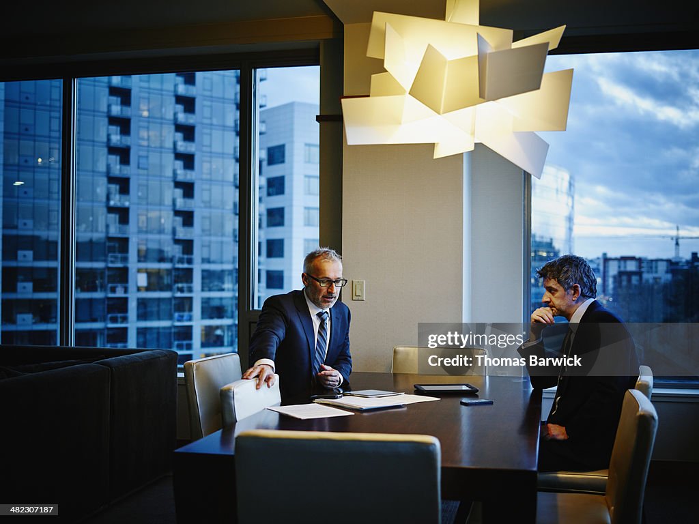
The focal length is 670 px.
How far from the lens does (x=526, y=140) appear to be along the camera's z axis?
92.0 inches

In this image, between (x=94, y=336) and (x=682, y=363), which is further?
(x=94, y=336)

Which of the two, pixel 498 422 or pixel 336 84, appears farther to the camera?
pixel 336 84

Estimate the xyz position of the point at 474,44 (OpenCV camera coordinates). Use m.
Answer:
(0.38, -0.66, 2.04)

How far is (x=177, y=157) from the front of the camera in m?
4.88

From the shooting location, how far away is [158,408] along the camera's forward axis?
3.79 meters

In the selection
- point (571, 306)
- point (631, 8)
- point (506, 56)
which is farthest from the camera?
point (631, 8)

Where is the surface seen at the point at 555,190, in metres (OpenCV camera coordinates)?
(1.32, -0.46, 4.33)

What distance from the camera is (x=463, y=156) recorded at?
13.0ft

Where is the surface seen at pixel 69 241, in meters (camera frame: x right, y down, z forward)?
(-2.07, -0.15, 4.98)

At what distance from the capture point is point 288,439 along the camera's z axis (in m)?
1.38

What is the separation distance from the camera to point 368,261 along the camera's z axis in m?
4.07

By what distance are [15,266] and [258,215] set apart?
1.96m

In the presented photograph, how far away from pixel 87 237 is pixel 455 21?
3.66m

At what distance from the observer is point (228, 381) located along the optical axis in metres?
2.88

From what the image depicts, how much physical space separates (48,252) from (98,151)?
0.85 m

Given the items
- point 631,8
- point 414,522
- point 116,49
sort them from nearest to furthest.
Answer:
point 414,522 < point 631,8 < point 116,49

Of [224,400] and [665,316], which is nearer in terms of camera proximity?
[224,400]

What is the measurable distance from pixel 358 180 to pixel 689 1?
2.13 meters

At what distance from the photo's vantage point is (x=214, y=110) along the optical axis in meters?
4.83

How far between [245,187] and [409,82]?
266 centimetres

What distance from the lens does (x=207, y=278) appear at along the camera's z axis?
4.82 metres

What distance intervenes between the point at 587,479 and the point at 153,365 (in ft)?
7.77
